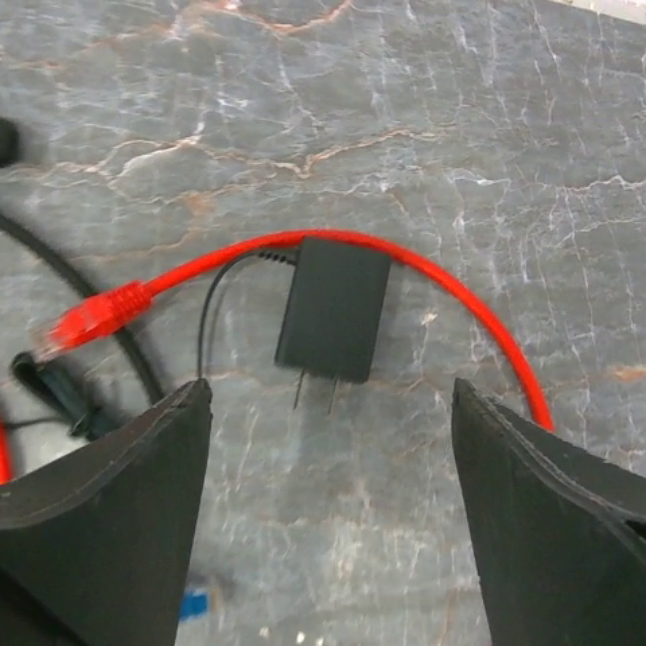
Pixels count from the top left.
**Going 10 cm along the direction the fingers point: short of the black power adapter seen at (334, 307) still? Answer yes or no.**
no

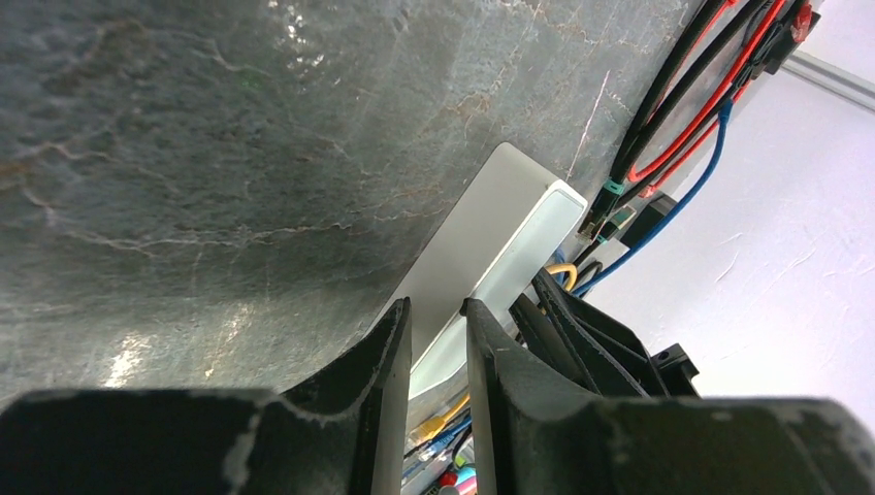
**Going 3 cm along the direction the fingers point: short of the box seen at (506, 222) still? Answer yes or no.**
no

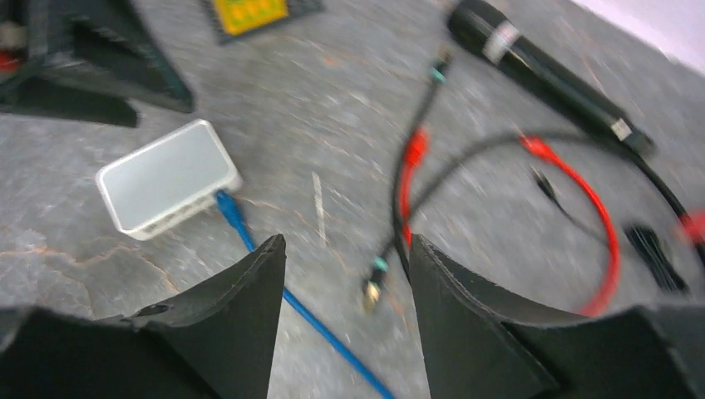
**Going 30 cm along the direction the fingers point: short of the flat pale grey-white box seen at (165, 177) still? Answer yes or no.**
no

